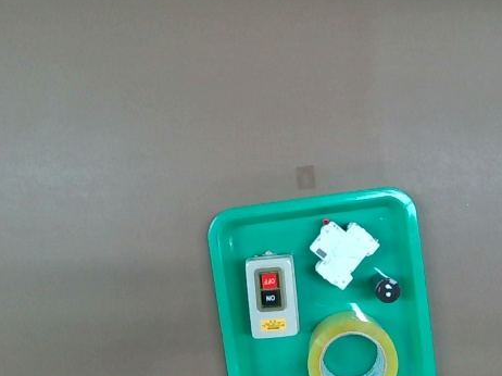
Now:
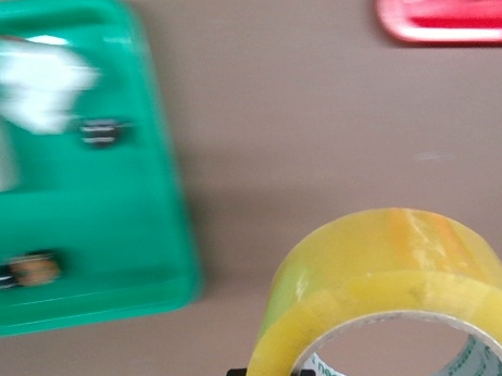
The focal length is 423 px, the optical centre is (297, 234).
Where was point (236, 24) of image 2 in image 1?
[484, 207]
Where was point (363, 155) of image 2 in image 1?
out of view
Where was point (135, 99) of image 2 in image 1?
[404, 261]
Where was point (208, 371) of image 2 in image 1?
out of view
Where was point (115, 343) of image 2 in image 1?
out of view
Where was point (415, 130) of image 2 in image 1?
out of view
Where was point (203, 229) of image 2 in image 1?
[445, 367]
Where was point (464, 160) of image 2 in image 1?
out of view
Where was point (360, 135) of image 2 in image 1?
out of view
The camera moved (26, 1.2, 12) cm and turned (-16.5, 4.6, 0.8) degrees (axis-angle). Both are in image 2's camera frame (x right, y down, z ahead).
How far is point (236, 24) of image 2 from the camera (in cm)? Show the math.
Same point in image 1: (484, 207)
Lens distortion: small
With the camera's turn undone = (484, 207) rotated by (16.5, -4.6, -0.8) degrees = (453, 79)
Parallax in x = 453 - 236 = 217 px
Pixels from centre = 453 - 297 = 156 px
Depth = (focal length * move right - pixels from centre * move ahead) / parallax = (423 * 26 - 156 * 12) / 217 = (10998 - 1872) / 217 = 9126 / 217 = 42.1 cm
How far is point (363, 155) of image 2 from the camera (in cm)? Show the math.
Same point in image 1: out of view, so can't triangulate
Depth ≈ 46.7 cm
